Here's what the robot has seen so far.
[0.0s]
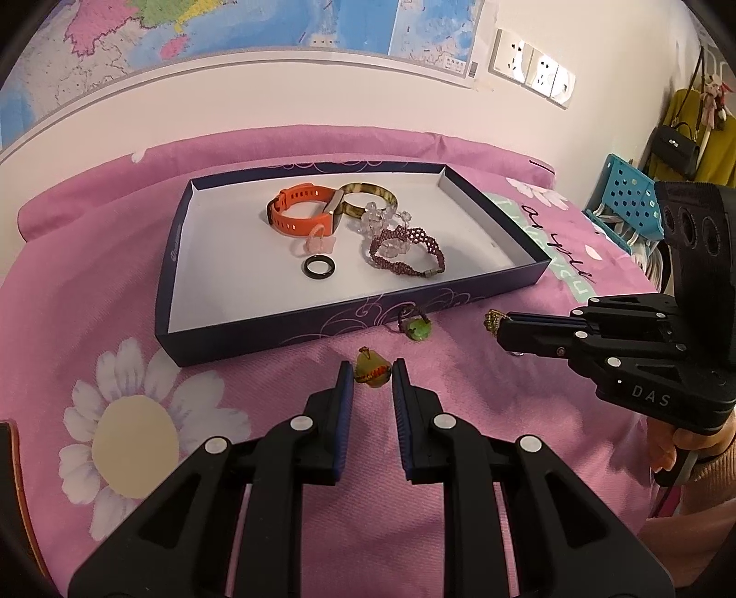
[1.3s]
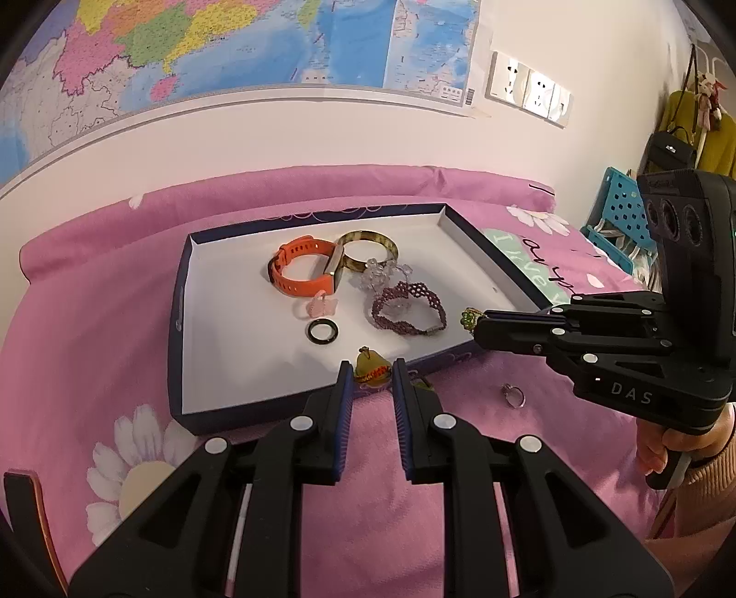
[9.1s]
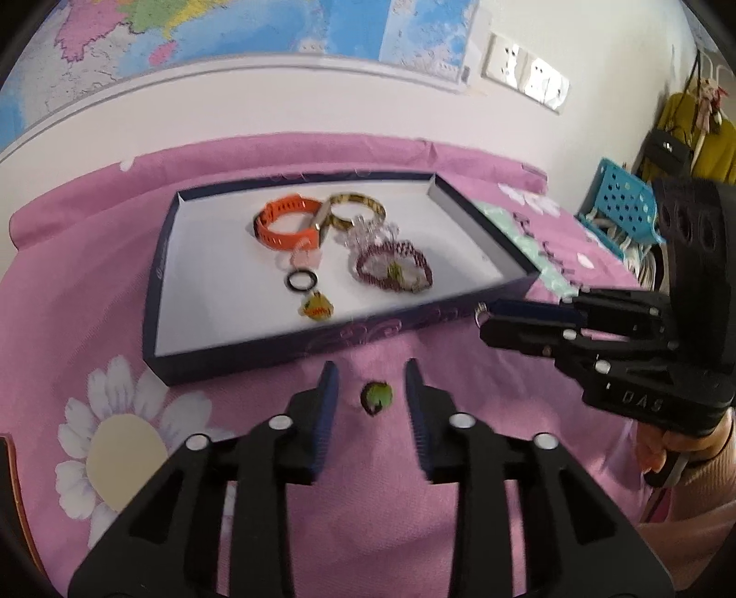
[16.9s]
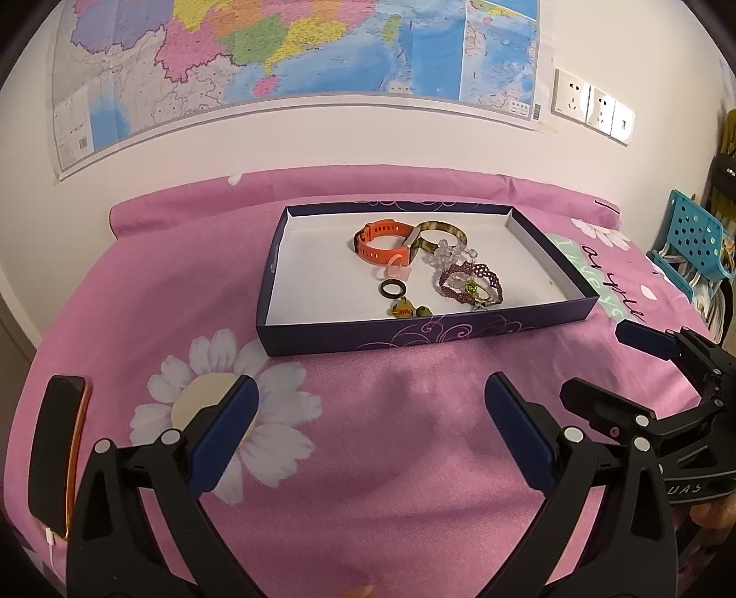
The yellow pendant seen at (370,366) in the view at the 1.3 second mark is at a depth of 0.12 metres.
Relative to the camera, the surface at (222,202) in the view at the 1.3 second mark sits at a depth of 0.30 metres.
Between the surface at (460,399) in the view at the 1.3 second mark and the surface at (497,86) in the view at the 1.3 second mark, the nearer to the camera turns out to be the surface at (460,399) in the view at the 1.3 second mark.
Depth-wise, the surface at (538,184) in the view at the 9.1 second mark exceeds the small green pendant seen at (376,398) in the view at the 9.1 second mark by 0.37 metres.
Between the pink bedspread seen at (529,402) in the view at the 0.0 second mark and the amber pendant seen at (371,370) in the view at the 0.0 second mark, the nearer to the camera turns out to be the amber pendant.
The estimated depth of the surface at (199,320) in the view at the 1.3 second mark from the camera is 0.19 metres.
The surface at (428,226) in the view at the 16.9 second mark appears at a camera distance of 0.32 metres.
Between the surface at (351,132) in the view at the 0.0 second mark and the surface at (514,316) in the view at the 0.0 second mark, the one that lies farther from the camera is the surface at (351,132) in the view at the 0.0 second mark.
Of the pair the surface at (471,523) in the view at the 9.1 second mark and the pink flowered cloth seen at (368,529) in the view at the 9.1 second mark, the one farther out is the pink flowered cloth seen at (368,529) in the view at the 9.1 second mark.
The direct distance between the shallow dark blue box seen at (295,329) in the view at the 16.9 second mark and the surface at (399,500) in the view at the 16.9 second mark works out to 0.12 metres.
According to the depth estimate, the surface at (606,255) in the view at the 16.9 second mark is 0.32 metres from the camera.
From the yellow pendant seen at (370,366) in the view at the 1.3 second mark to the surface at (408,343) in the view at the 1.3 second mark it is 0.09 metres.
